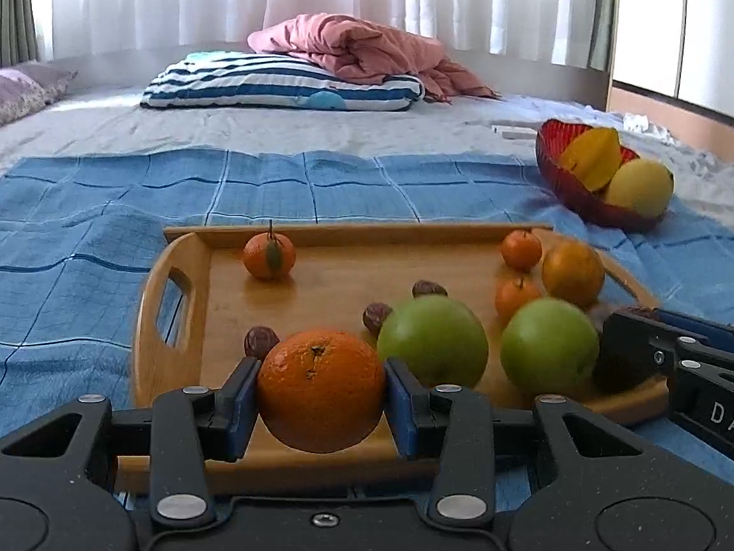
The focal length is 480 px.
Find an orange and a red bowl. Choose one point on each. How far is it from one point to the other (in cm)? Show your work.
Orange: at (321, 379), depth ≈ 12.6 cm
Red bowl: at (555, 137), depth ≈ 61.2 cm
Difference across the image ≈ 38.6 cm
Depth difference = 61.2 - 12.6 = 48.6 cm
Distance = sqrt(difference across the image^2 + depth difference^2) = sqrt(38.6^2 + 48.6^2) = 62.1 cm
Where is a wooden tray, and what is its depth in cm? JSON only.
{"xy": [350, 267], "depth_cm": 38.9}
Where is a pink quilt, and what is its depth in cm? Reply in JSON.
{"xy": [357, 50], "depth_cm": 111.0}
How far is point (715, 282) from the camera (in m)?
0.40
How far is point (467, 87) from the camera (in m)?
1.48
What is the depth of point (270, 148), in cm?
76.5
